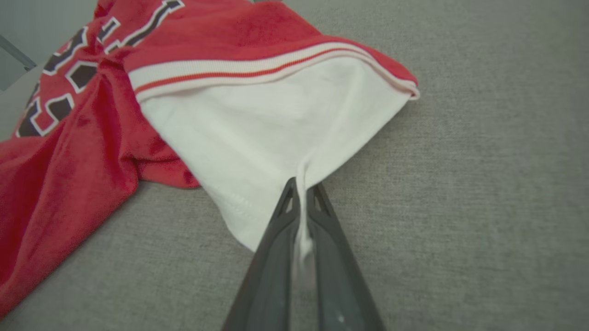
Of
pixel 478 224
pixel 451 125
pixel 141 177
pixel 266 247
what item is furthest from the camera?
pixel 141 177

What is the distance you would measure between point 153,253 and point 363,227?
0.109 metres

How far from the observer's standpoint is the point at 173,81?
0.118m

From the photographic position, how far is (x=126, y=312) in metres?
0.109

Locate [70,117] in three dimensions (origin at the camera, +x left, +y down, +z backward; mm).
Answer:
(132, -29, -130)

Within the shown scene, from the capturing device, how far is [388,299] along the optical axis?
3.44 inches

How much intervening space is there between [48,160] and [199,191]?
97 mm

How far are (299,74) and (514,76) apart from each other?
0.125 m

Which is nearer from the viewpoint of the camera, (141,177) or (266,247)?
(266,247)

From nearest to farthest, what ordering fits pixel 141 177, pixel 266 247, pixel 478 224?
pixel 266 247 → pixel 478 224 → pixel 141 177

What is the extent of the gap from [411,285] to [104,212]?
16.4 centimetres

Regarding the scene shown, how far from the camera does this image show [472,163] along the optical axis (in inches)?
4.12

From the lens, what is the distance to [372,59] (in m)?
0.108

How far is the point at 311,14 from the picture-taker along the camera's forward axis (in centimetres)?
21.1

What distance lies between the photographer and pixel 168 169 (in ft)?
0.429

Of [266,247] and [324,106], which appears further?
[324,106]

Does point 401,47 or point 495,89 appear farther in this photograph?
point 401,47

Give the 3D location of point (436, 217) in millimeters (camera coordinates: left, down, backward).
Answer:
(-62, 22, -97)

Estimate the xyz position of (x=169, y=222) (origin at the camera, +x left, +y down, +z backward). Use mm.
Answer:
(69, 32, -126)

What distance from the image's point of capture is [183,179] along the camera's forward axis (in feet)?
0.420

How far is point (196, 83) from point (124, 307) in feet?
0.393

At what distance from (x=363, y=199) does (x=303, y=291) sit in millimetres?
48

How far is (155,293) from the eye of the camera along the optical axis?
0.359 ft
